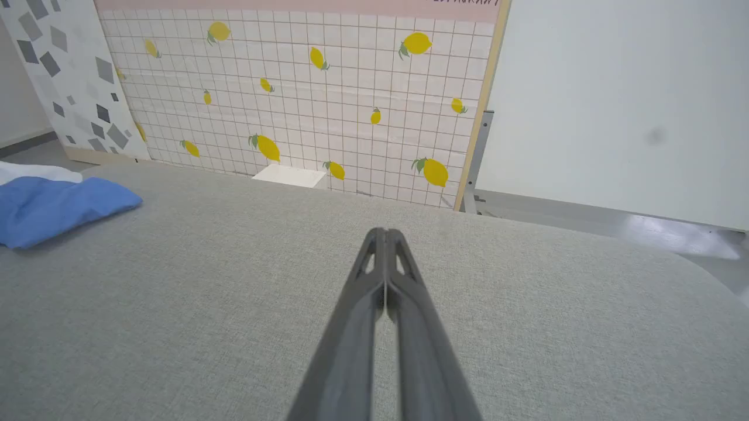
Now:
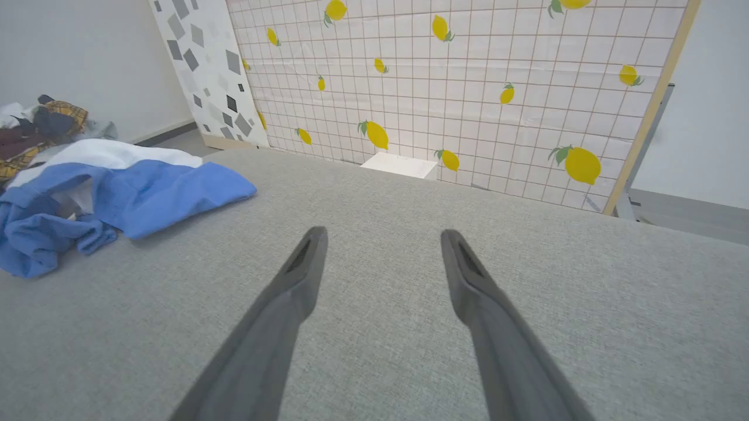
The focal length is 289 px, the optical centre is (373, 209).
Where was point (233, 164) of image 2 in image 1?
[113, 179]
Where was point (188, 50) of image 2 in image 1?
[46, 54]
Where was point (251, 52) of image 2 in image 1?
[126, 61]
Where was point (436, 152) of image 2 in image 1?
[324, 163]
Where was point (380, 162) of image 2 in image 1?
[272, 173]
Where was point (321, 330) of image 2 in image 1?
[205, 296]
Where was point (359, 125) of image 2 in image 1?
[250, 138]
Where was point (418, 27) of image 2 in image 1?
[298, 55]
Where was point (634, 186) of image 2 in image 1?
[477, 187]
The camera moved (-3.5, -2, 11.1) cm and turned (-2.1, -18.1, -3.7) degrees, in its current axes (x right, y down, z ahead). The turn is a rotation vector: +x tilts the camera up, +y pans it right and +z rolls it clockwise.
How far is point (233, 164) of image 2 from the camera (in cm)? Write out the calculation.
In image 1: (113, 179)
Lens distortion: too large to triangulate
Estimated depth ≈ 48.0 cm
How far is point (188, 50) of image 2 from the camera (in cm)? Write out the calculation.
In image 1: (46, 54)
Lens distortion: too large to triangulate
Estimated depth ≈ 124.1 cm
